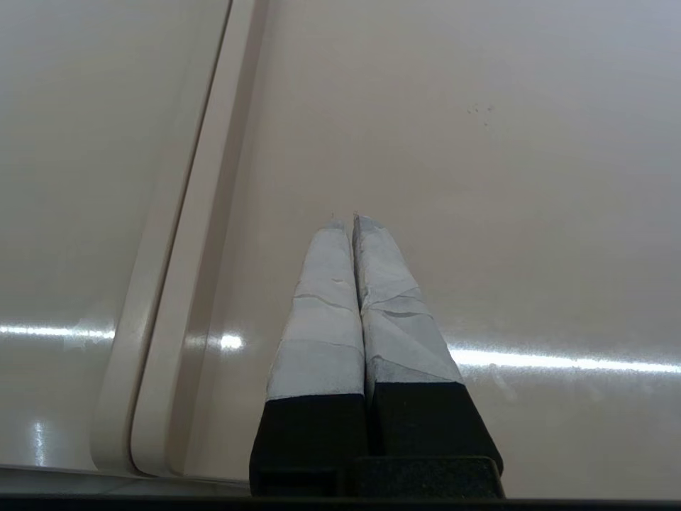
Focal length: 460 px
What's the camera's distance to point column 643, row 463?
It's roughly 8.1 inches from the lens.
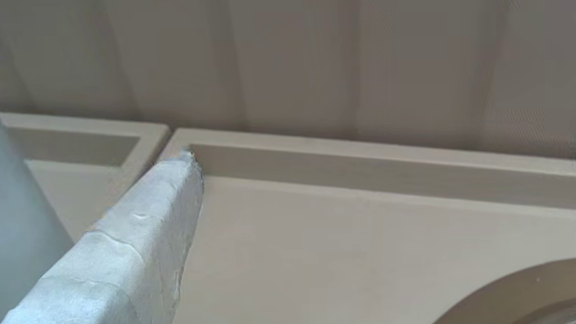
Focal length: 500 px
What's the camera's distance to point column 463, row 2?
It's roughly 11.4 inches from the lens.
